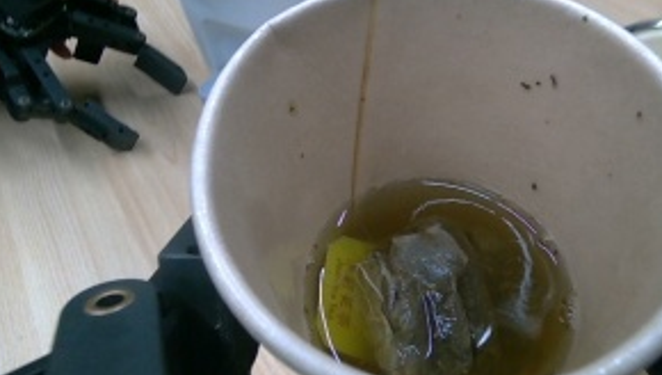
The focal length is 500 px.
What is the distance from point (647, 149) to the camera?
0.067 m

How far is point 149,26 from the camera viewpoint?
48.7cm

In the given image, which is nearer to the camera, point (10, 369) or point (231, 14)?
point (10, 369)

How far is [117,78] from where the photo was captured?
43.3 cm

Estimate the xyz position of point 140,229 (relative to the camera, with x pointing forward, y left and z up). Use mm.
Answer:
(320, 115, -25)

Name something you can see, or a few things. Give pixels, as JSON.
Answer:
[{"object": "paper cup", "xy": [459, 193]}, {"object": "soaked tea bag", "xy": [423, 300]}]

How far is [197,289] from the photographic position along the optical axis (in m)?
0.072

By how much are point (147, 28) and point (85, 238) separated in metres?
0.248

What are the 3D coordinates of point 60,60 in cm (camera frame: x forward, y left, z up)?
(46.2, 23.9, 11.3)

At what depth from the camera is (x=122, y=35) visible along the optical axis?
0.376 m

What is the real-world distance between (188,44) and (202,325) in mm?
427

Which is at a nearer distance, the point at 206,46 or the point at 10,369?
the point at 10,369

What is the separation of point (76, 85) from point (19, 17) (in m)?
0.105

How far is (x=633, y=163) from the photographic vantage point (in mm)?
71

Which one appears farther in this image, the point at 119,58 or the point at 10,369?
the point at 119,58

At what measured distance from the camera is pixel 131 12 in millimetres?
384

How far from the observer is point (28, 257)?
31.7 centimetres
